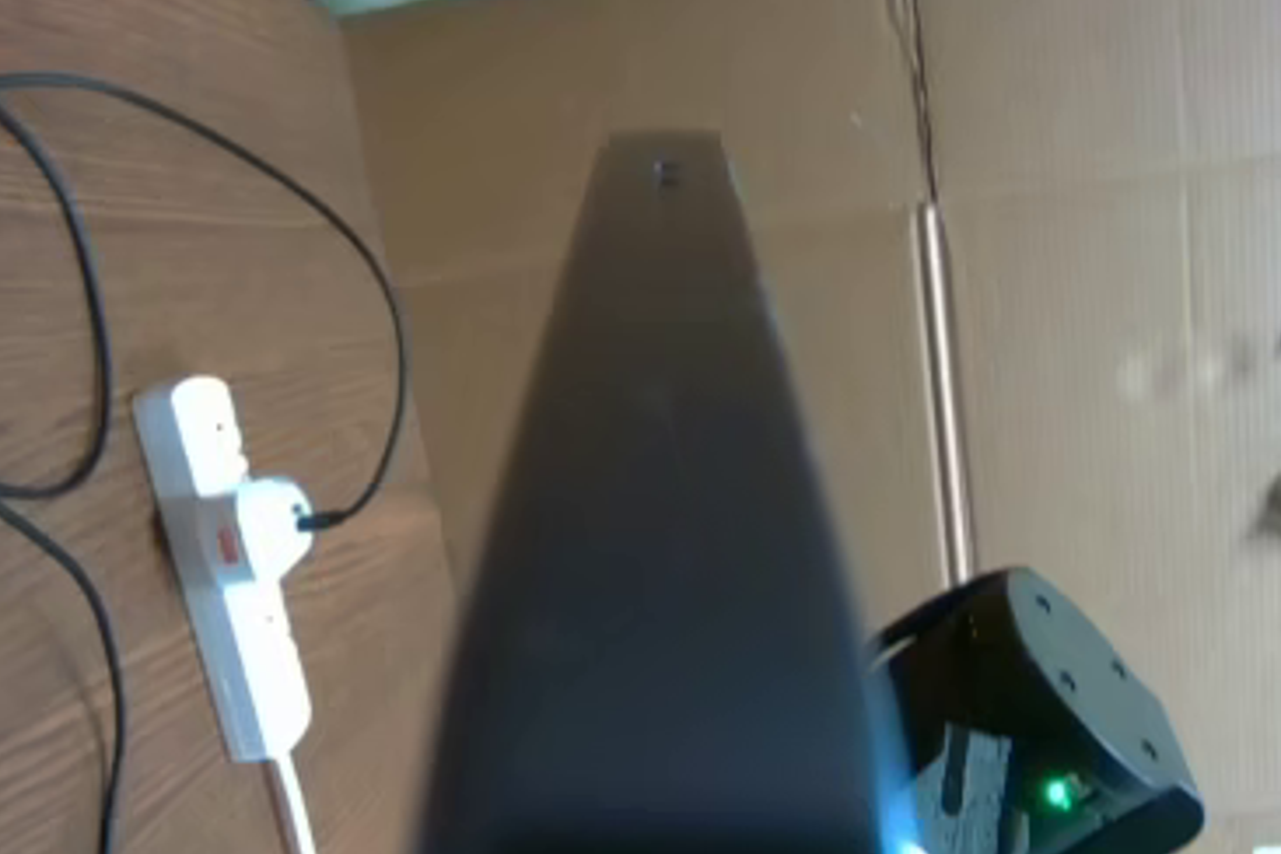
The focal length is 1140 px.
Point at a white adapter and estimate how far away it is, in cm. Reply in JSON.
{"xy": [232, 512], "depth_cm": 56.4}
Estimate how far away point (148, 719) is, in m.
0.55
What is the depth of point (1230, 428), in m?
0.91
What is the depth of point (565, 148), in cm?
91.4
